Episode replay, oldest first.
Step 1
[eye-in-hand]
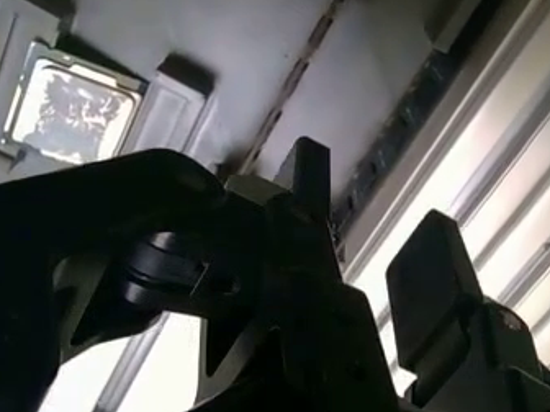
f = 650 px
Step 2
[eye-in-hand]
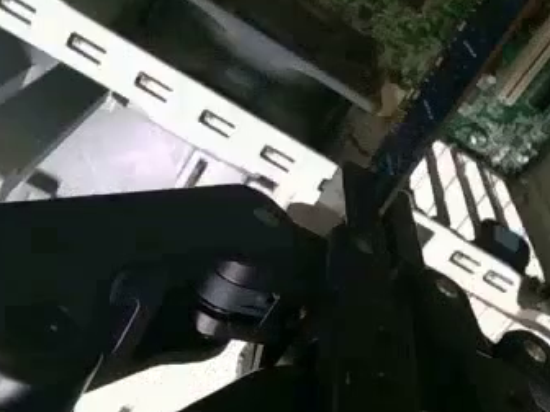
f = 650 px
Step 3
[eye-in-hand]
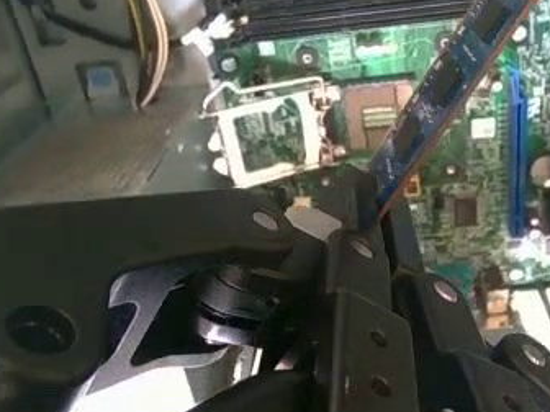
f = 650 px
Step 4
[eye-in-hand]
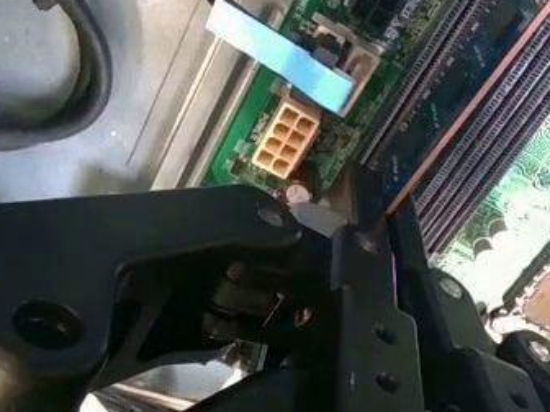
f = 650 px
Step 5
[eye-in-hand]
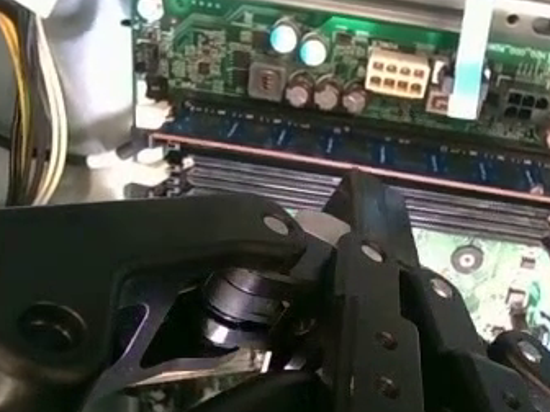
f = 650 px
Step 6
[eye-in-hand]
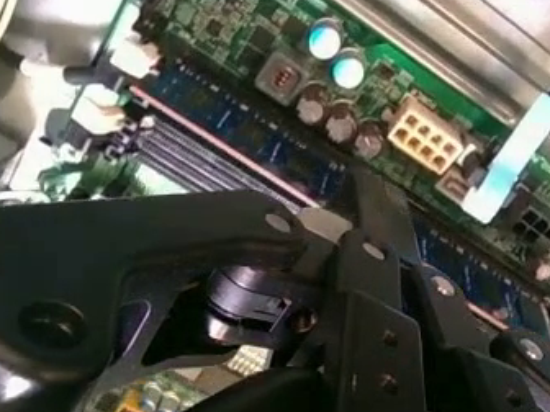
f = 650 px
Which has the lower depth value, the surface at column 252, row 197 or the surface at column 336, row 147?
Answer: the surface at column 252, row 197
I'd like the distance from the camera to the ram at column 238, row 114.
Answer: 16.6 cm
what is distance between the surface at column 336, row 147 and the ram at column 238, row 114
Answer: 2.9 cm
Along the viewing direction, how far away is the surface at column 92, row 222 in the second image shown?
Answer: 9.3 cm
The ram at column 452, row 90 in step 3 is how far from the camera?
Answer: 13.6 cm
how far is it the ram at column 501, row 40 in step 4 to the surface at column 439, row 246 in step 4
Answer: 5.8 cm
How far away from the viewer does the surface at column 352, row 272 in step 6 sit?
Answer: 11.4 cm
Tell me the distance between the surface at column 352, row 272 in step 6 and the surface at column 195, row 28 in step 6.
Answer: 9.2 cm
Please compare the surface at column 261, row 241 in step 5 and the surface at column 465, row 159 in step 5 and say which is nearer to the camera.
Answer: the surface at column 261, row 241 in step 5
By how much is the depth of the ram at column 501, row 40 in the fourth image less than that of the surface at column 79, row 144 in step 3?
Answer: 18.0 cm
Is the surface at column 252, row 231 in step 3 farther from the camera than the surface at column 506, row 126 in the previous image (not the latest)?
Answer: nope
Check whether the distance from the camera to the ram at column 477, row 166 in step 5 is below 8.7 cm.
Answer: nope
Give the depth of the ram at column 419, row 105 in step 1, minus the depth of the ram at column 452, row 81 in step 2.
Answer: 5.7 cm
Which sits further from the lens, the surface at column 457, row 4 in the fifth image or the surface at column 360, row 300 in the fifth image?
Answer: the surface at column 457, row 4 in the fifth image
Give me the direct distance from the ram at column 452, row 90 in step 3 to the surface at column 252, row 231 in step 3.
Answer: 5.8 cm
